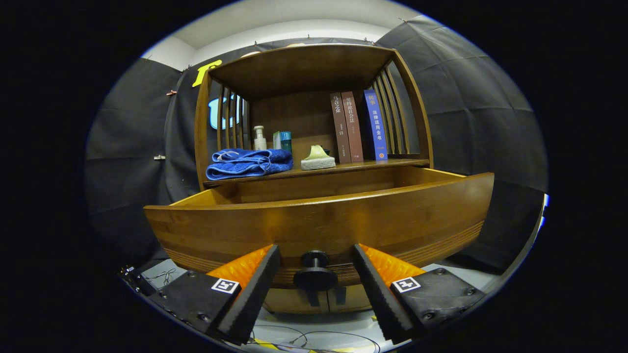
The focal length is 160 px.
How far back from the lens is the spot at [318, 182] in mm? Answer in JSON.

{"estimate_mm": 431}

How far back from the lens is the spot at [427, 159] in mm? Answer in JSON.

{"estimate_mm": 289}

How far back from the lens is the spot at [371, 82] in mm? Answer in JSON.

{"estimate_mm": 497}

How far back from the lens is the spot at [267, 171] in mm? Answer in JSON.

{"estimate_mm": 301}

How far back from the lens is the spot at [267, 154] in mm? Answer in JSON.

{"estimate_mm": 336}

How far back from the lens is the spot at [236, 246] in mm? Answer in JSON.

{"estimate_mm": 140}

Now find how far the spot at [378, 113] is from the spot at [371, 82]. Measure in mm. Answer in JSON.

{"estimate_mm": 228}

